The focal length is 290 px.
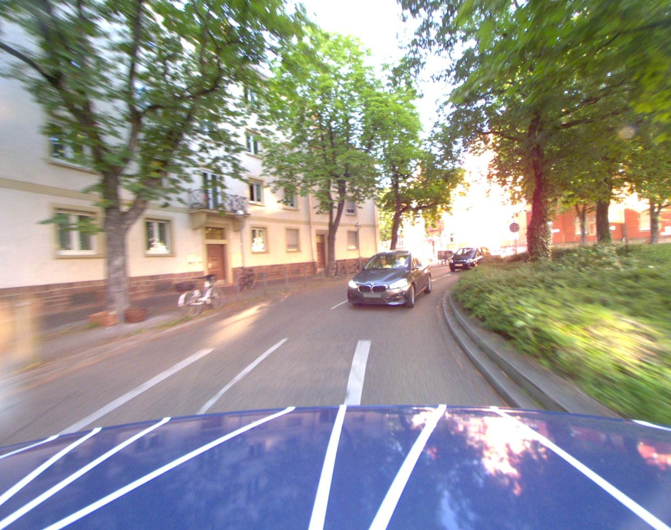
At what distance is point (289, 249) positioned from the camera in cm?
2072

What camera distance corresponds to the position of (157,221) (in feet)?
42.2

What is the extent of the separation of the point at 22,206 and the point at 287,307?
824 cm

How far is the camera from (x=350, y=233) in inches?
1014

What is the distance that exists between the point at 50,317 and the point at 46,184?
13.5ft

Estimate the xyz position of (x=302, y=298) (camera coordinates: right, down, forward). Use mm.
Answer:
(-1334, 1341, 12053)

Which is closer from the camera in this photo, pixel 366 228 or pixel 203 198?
pixel 203 198

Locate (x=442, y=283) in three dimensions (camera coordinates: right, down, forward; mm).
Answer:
(4945, 862, 13439)

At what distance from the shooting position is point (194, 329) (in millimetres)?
7584

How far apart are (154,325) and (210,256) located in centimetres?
823

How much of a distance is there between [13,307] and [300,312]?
796 cm

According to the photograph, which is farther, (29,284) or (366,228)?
(366,228)

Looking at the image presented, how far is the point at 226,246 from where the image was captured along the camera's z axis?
1633cm

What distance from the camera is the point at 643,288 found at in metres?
4.94

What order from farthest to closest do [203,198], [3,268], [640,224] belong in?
[640,224], [203,198], [3,268]

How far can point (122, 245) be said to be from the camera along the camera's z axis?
8.00m

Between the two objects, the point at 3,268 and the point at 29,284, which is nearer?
the point at 3,268

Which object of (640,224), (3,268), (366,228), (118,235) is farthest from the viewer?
(640,224)

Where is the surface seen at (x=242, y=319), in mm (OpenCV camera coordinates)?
(-2685, 1566, 8614)

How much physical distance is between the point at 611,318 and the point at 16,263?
44.8ft

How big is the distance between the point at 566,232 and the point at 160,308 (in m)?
41.8

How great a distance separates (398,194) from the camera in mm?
21536

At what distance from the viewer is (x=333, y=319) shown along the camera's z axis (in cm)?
767
